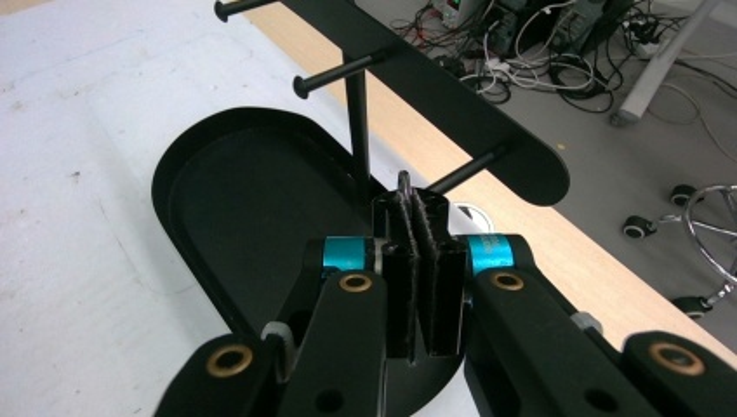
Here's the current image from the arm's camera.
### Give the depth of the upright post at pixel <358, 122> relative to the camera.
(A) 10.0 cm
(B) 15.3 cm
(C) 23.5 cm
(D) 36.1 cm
C

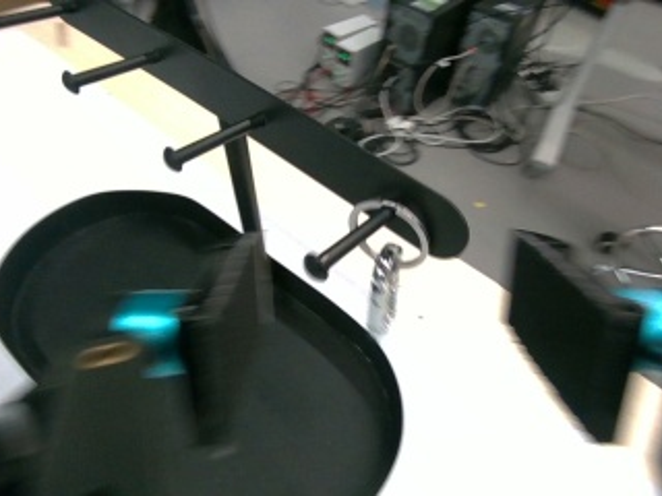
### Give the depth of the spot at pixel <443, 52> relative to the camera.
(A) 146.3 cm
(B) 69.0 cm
A

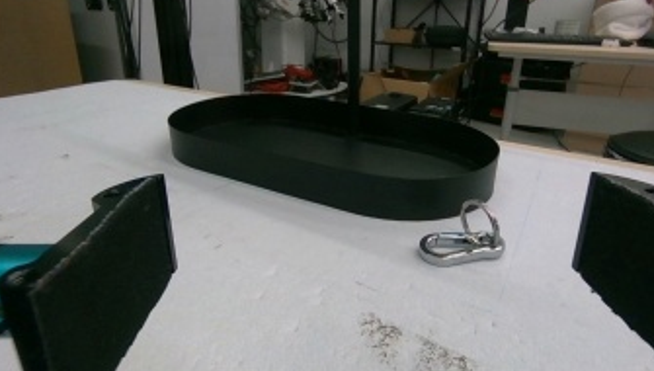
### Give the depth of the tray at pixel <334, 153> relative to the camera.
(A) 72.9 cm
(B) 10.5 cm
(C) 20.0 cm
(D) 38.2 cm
D

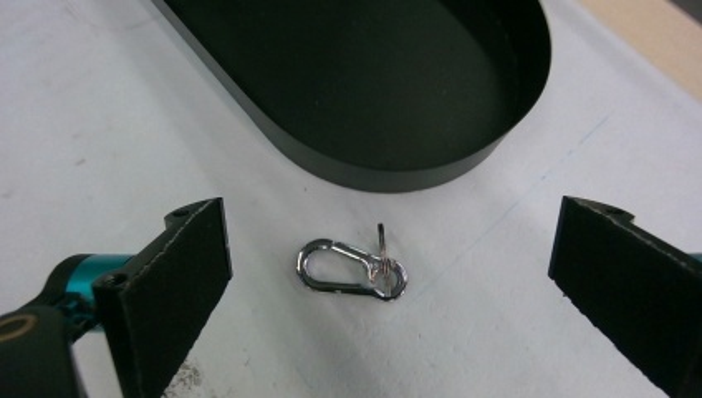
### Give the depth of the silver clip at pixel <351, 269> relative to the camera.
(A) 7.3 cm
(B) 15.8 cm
B

